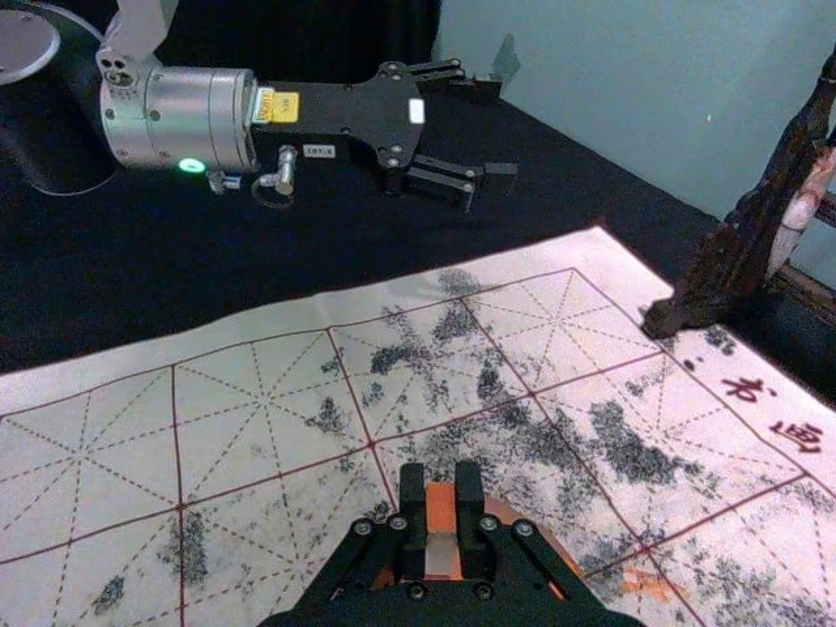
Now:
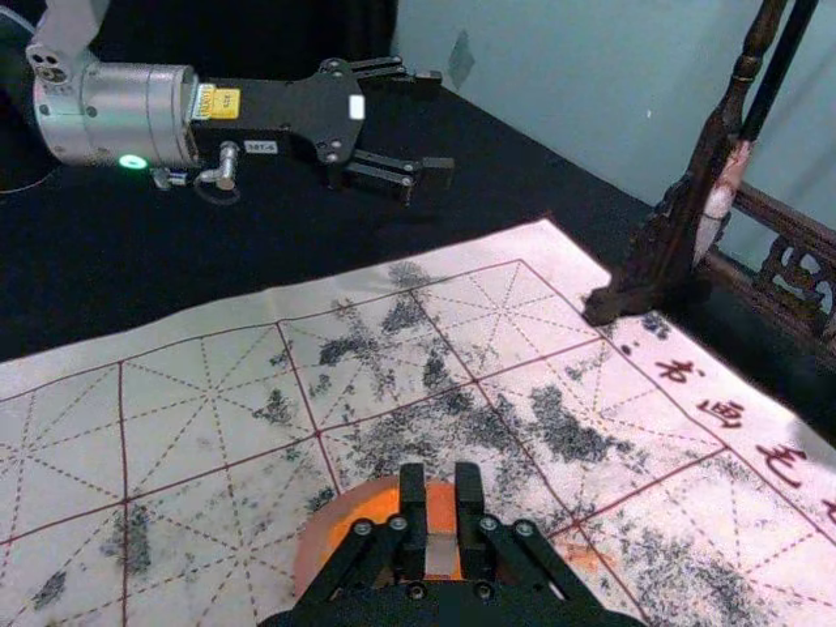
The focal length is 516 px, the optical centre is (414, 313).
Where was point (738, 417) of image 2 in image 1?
[816, 441]
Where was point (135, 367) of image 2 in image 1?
[187, 371]
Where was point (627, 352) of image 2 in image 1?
[691, 367]
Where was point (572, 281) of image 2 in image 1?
[629, 291]
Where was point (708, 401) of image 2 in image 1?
[782, 423]
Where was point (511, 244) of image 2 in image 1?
[563, 252]
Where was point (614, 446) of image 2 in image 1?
[682, 467]
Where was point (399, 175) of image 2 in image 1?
[460, 181]
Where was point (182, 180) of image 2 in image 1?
[236, 184]
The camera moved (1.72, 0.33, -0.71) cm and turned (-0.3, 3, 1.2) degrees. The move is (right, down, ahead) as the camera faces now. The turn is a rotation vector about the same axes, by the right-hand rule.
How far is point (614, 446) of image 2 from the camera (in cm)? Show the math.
Same point in image 1: (682, 467)
Lens distortion: small
Without the rotation = (682, 467) rotated by (0.3, -3, -1.2) degrees = (651, 455)
Parallax in x = 651 − 614 = 37 px
Pixels from centre = 651 − 414 = 237 px
Depth = (focal length × move right − pixels from centre × move ahead) ÷ parallax = (516 × 1.72 − 237 × (-0.71)) ÷ 37 = (887.52 − (-168.27)) ÷ 37 = 1055.79 ÷ 37 = 28.5 cm
